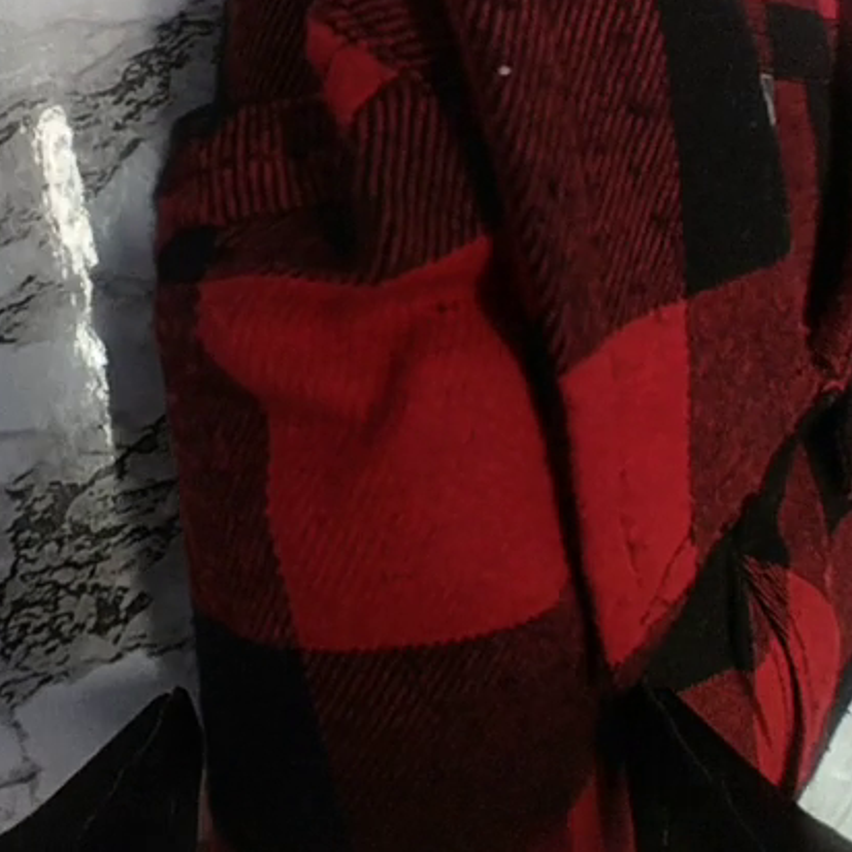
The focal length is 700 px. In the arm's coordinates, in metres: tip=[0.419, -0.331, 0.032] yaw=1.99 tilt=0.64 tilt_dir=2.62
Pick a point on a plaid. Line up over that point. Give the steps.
Plaid: pixel (533, 244)
Where the gripper would land: (413, 732)
Gap right in the picture: about -0.001 m
Gap up in the picture: about 0.066 m
Picture right, in the arm's axes = (cos(yaw), sin(yaw)) = (cos(1.99), sin(1.99)) = (-0.407, 0.913)
Picture up, in the arm's axes = (-sin(yaw), cos(yaw)) = (-0.913, -0.407)
Move = gap right * picture right + gap up * picture up = -0.001 * (-0.407, 0.913) + 0.066 * (-0.913, -0.407) = (-0.060, -0.028) m
Target = tip + move = (0.419, -0.331) + (-0.060, -0.028) = (0.359, -0.359) m
Distance to move = sqrt((-0.060)^2 + (-0.028)^2) = 0.066 m
Lined up to begin with (within 0.02 m)? 0.066 >= 0.02, so no
